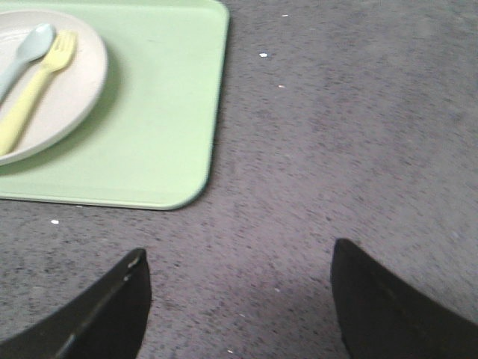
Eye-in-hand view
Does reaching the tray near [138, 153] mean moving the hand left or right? left
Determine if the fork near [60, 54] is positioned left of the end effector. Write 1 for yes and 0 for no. 1
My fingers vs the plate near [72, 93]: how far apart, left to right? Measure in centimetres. left: 16.2 centimetres
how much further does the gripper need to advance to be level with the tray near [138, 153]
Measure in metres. 0.209 metres
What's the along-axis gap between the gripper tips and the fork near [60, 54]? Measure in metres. 0.296 metres
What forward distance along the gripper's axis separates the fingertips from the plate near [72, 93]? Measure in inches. 10.1 inches
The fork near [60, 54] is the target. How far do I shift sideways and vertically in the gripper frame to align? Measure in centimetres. left: 18.4 centimetres, then up: 4.9 centimetres
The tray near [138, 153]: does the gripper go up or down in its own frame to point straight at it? down
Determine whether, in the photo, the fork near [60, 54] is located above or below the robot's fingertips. above
